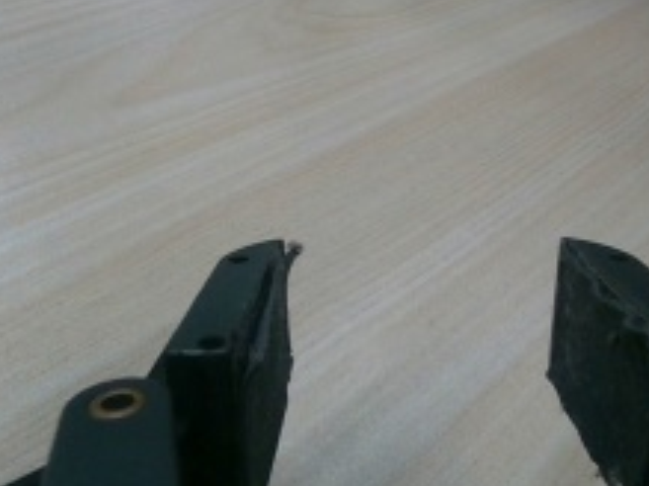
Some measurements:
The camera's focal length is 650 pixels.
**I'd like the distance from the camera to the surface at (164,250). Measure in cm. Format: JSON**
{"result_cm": 15.9}

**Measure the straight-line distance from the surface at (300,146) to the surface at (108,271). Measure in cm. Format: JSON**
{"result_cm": 6.7}

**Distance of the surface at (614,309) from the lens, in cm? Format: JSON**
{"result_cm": 7.8}

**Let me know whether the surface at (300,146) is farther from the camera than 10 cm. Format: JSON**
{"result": true}

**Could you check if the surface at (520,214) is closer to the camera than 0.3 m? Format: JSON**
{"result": true}

